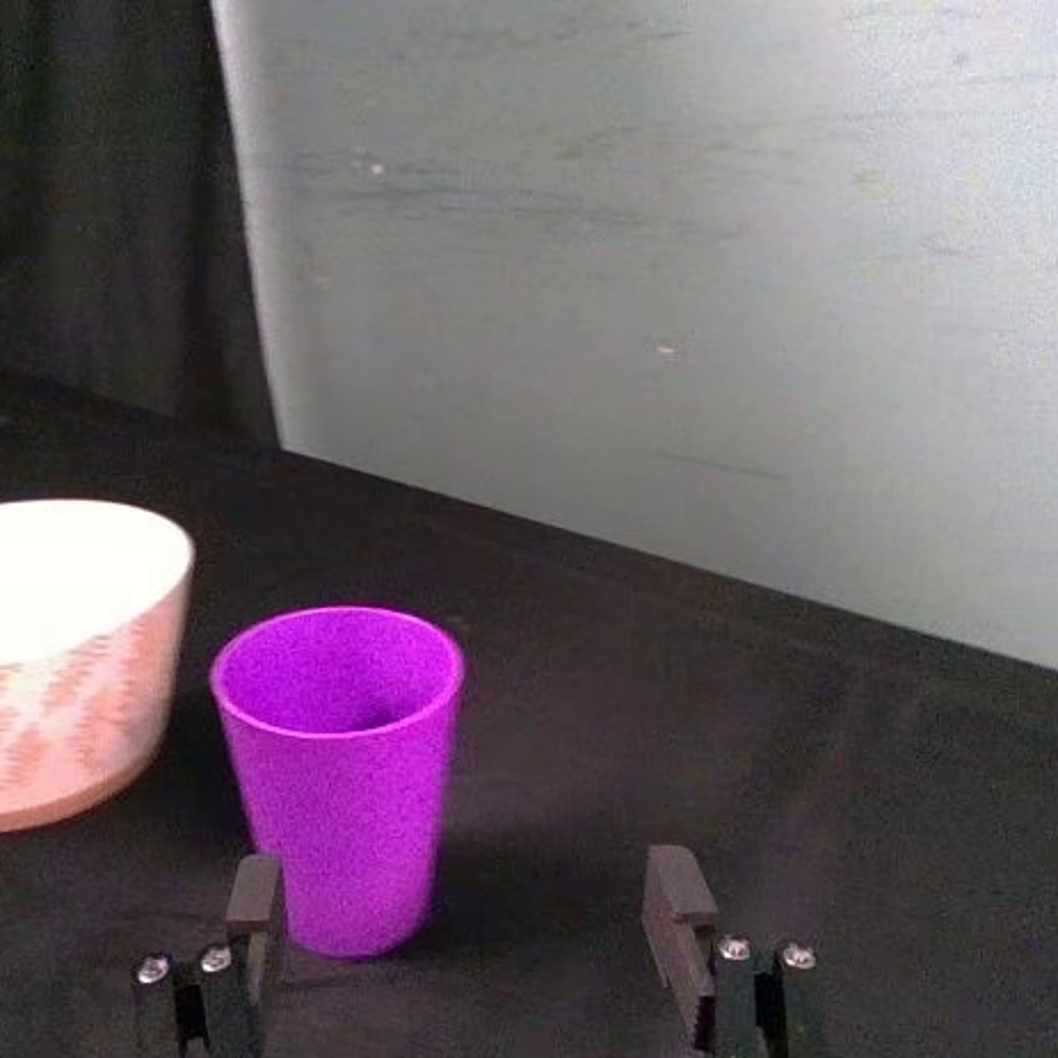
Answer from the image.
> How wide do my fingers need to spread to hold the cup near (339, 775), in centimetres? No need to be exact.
6 cm
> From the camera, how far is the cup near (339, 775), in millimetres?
217 mm
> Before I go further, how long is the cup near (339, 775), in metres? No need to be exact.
0.09 m
